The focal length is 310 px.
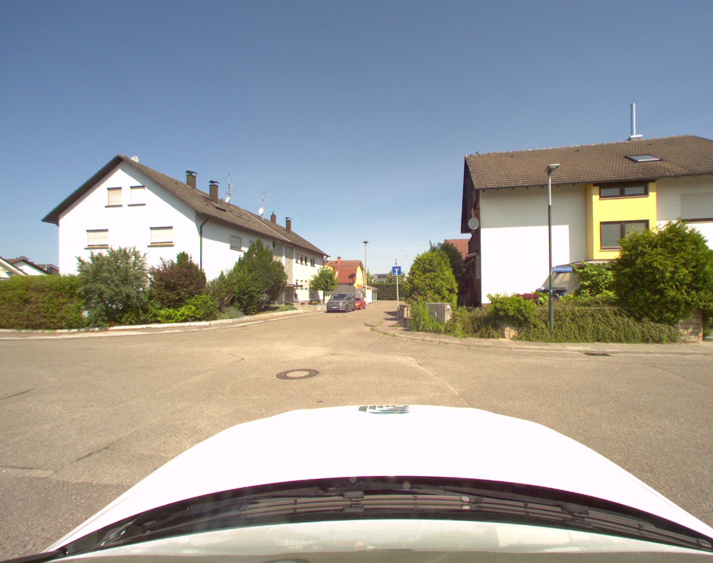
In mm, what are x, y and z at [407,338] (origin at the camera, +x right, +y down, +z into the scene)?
(1798, 1956, 10581)

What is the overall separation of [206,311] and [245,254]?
21.1ft

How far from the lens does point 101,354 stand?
344 inches

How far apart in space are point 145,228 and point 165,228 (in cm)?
132

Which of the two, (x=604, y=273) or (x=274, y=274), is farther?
(x=274, y=274)

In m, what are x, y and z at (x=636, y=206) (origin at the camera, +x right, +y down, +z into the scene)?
(13.18, -3.47, 13.67)

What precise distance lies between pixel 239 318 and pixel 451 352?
14.6m

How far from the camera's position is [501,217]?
16084 millimetres

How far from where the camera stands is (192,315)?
1680 centimetres

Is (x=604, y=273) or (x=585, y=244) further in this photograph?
(x=585, y=244)

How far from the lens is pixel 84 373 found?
262 inches

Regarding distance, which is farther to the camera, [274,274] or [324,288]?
[324,288]

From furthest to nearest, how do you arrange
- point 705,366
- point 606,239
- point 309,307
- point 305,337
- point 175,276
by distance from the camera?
point 309,307
point 175,276
point 606,239
point 305,337
point 705,366

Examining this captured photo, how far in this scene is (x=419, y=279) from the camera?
1720 cm

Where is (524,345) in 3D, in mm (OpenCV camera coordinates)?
(4753, 1783, 8369)

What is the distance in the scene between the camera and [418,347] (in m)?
8.56

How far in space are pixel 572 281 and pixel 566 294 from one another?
3518 millimetres

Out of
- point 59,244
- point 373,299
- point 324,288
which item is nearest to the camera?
point 59,244

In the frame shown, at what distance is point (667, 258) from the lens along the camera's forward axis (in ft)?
26.3

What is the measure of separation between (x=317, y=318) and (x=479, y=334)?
1402 centimetres

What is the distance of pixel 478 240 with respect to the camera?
16637mm

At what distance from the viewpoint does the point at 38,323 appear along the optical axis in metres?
13.7

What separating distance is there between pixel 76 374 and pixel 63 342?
6.68m
